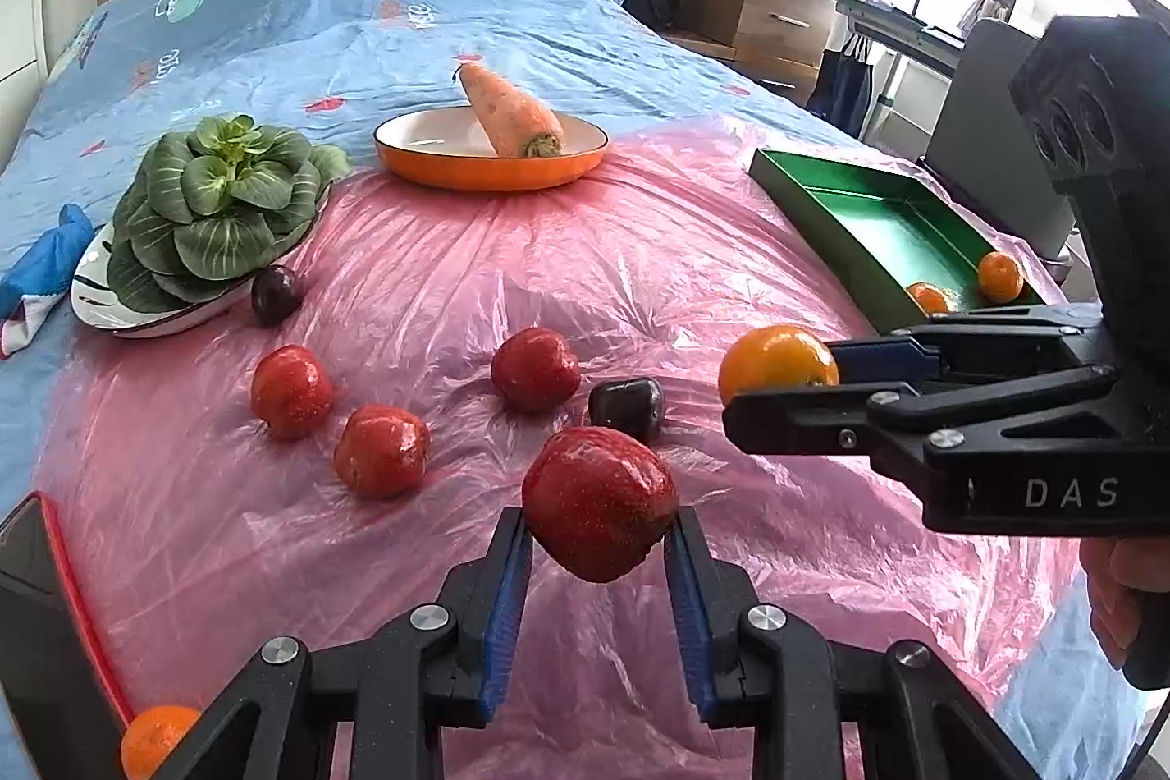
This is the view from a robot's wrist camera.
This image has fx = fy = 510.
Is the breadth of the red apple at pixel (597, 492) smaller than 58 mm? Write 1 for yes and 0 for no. 1
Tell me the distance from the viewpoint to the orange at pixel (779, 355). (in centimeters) 13.8 cm.
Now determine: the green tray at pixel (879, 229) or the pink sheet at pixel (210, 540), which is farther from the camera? The green tray.
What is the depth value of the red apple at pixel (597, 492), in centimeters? 10.6 cm.
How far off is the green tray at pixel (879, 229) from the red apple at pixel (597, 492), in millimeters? 392 mm.
